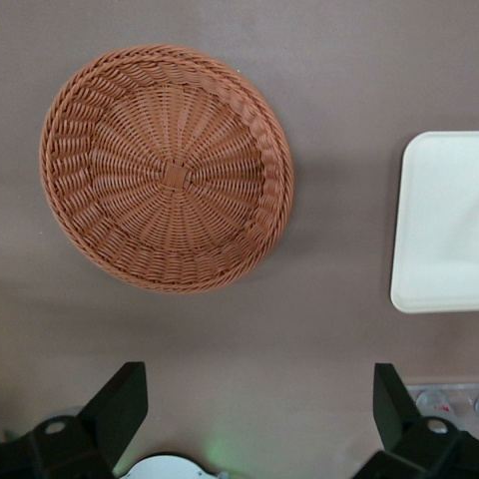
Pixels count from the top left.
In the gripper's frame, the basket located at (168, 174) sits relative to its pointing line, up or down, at 3.4 inches up.
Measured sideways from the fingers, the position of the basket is 5.7 inches left.
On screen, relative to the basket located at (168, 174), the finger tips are lower.
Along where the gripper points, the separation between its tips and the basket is 13.7 inches.
